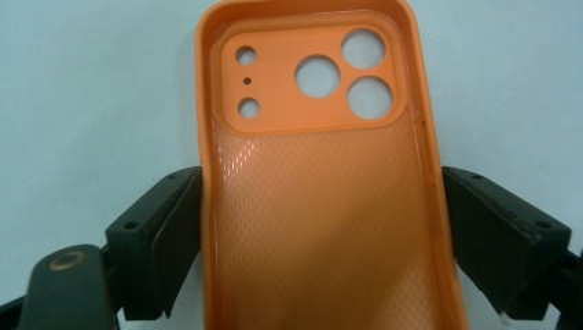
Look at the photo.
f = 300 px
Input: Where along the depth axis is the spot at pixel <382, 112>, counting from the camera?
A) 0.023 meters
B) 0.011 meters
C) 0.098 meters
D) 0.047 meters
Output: C)
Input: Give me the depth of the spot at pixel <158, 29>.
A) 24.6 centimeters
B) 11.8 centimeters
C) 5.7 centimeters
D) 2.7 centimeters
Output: B)
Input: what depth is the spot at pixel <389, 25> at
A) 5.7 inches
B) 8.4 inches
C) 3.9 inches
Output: C)
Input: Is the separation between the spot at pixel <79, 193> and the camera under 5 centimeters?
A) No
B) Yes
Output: A)
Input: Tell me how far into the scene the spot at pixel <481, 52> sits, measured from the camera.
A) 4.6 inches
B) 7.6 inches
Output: A)
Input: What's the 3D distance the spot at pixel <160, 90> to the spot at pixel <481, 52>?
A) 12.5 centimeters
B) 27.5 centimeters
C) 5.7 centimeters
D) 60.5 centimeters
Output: A)
